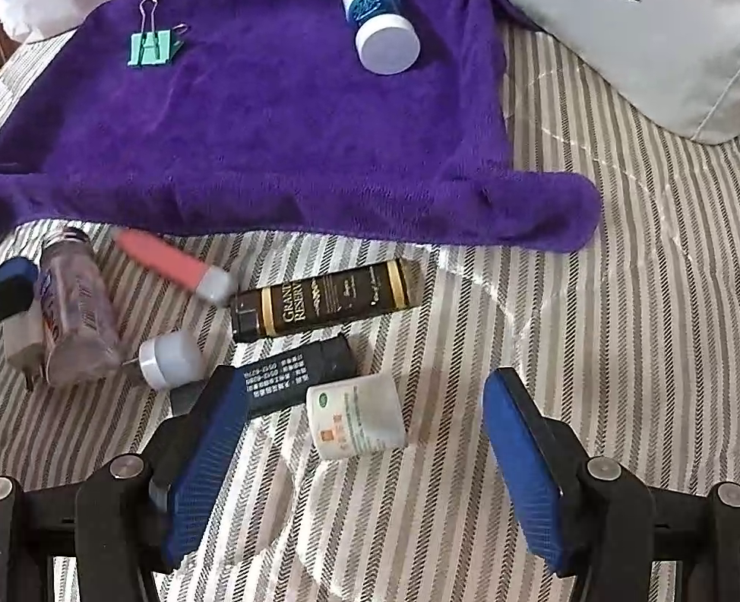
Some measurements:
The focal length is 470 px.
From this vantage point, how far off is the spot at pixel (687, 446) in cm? 15.7 cm or so.
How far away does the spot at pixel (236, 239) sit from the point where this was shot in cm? Close to 22.1 cm.
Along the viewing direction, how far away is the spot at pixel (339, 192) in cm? Its depth is about 18.2 cm.
